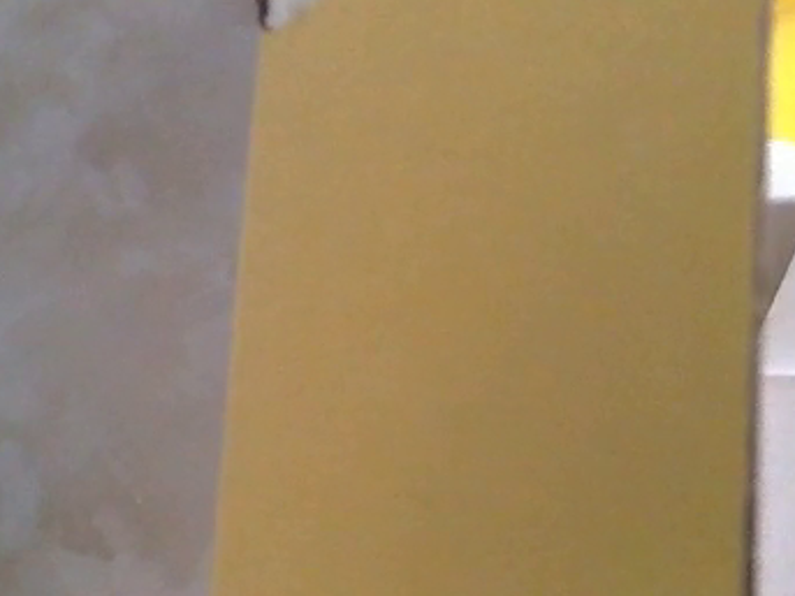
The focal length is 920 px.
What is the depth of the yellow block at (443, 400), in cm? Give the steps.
Physical span ≈ 2.6 cm
Opposite edges: (231, 394), (750, 411)
Apparent span = sqrt((750 - 231)^2 + (411 - 394)^2) = 519 px
Distance from the camera = focal length * physical span / apparent span = 920 * 2.6 / 519 = 4.6 cm
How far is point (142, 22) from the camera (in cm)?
24.9
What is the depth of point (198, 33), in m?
0.246
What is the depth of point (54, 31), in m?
0.251
